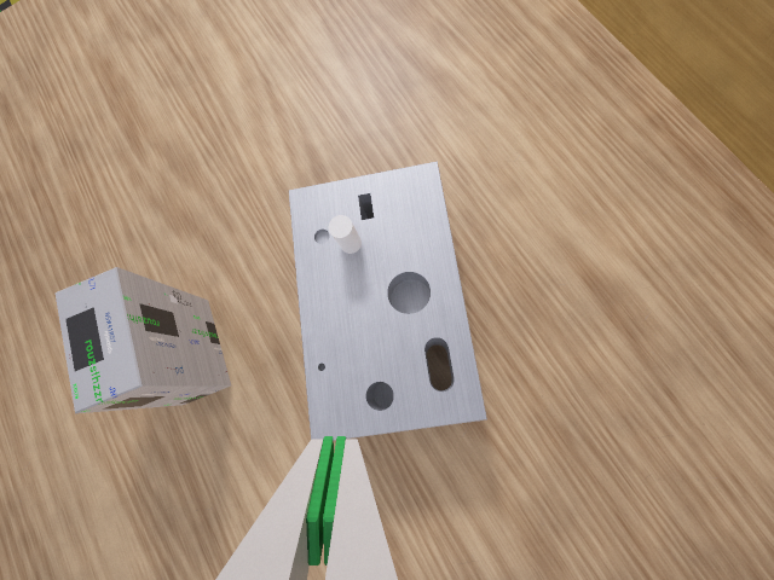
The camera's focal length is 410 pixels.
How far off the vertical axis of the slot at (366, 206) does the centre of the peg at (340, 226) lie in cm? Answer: 2.8
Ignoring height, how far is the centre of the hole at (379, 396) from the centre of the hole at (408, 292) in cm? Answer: 6.7
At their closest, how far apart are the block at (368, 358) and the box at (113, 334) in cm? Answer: 7.3
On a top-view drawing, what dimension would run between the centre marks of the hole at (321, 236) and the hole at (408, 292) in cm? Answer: 7.2
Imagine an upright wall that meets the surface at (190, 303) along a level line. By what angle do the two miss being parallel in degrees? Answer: 0
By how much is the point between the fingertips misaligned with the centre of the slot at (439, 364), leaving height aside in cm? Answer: 3.8
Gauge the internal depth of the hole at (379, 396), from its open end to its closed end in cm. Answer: 3.1
